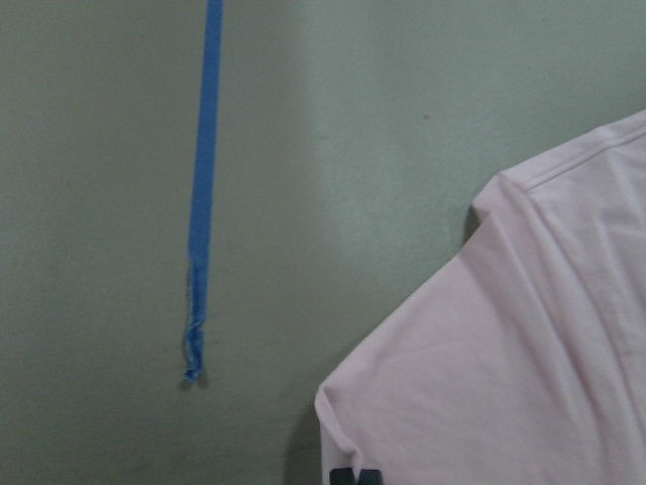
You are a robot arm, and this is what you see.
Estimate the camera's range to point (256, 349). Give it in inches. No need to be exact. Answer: It's roughly 8 inches from the lens.
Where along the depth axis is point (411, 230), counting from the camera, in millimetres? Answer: I'd say 232 millimetres.
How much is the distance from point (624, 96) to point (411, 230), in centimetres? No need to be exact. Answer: About 17 centimetres, straight-line.
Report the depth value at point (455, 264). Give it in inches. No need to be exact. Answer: The camera is 9 inches from point (455, 264).
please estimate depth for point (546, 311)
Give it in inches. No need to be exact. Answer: Point (546, 311) sits about 9 inches away.
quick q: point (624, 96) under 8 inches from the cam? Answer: no
